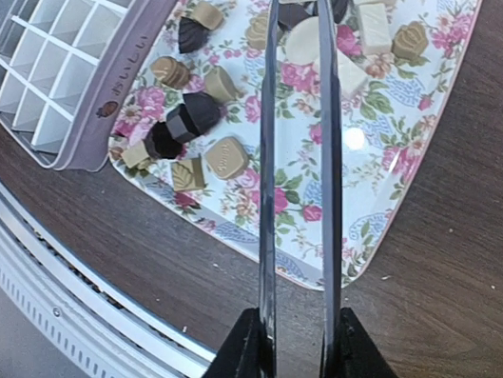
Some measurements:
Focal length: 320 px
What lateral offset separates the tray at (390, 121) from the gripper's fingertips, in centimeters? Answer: Roughly 6.5 centimeters right for the tray at (390, 121).
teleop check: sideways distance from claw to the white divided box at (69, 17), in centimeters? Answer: That's 20.3 centimeters left.
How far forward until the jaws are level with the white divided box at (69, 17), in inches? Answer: Around 7.5 inches to go.
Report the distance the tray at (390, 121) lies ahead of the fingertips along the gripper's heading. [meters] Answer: About 0.141 meters.
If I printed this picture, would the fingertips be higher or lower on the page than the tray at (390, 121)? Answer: In the picture, the fingertips appear lower than the tray at (390, 121).
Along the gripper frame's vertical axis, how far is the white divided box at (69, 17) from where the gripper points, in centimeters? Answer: The gripper should go 10.3 centimeters up.
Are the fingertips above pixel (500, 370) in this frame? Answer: Yes.
